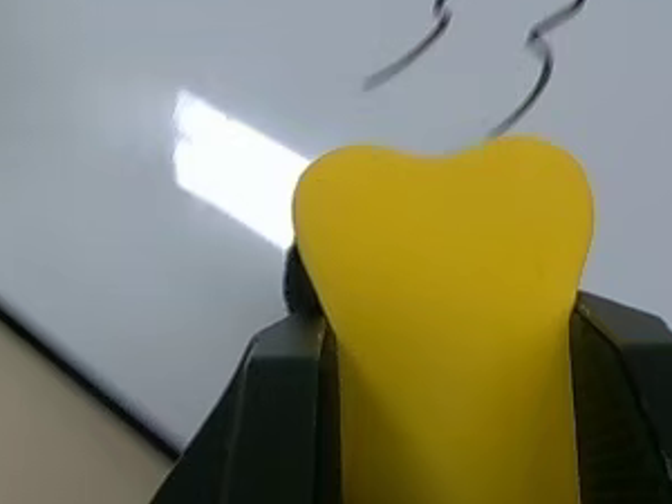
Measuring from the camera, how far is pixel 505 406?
3.58 inches

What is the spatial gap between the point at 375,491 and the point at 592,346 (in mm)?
26

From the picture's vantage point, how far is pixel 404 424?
91mm

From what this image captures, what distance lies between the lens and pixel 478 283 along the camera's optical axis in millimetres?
95

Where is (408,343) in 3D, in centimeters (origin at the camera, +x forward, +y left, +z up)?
(9.3, -0.8, -1.0)

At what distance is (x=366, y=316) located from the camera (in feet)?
0.311

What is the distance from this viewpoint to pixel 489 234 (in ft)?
0.322

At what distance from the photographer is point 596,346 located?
0.275 ft

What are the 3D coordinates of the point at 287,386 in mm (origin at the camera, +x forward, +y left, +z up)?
(76, 4, -12)

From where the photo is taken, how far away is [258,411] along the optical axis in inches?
2.85

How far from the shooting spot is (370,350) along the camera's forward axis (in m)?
0.093

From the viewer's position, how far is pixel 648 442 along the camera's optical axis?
0.069 m

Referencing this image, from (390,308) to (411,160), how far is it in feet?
0.065

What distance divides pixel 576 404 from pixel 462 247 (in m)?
0.021

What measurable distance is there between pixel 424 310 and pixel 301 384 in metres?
0.022

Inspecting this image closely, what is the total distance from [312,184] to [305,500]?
0.047 meters

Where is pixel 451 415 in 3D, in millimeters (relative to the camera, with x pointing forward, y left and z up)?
(91, -12, -17)
